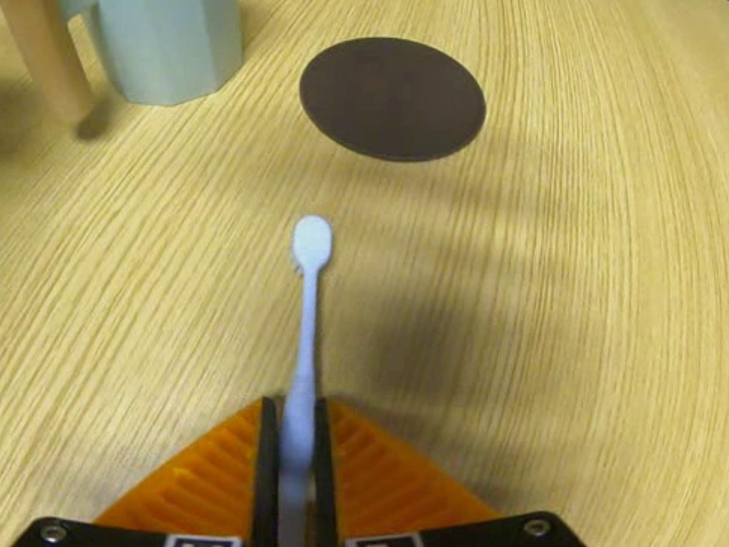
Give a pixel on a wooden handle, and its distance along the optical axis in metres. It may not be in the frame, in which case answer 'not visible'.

(44, 42), 0.13 m

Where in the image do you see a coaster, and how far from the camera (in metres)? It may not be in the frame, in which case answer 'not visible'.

(392, 98), 0.22 m

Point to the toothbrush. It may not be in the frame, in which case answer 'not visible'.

(305, 326)

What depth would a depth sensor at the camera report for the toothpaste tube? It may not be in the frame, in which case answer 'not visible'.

not visible

